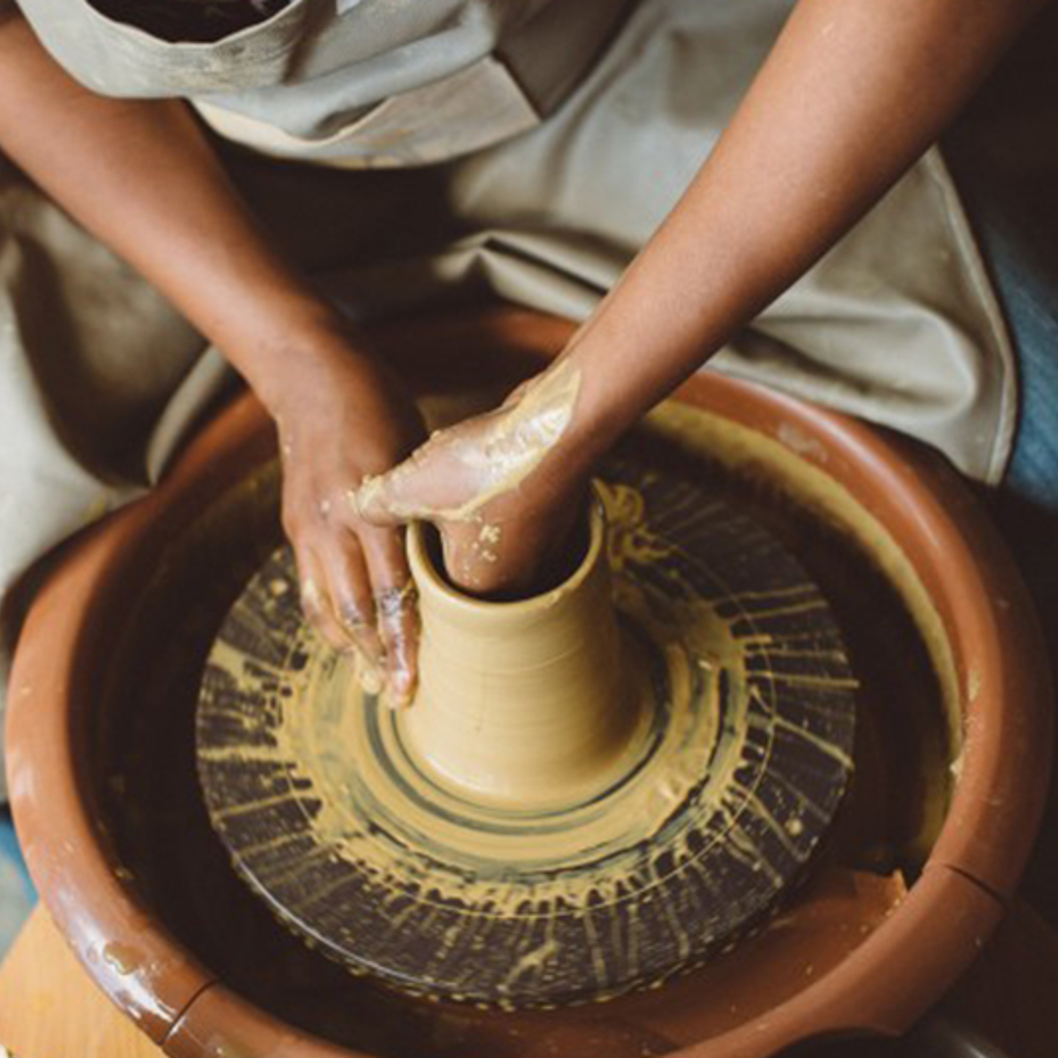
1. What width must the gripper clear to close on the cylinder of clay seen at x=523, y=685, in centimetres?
9.6
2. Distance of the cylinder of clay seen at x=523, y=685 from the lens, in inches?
36.5
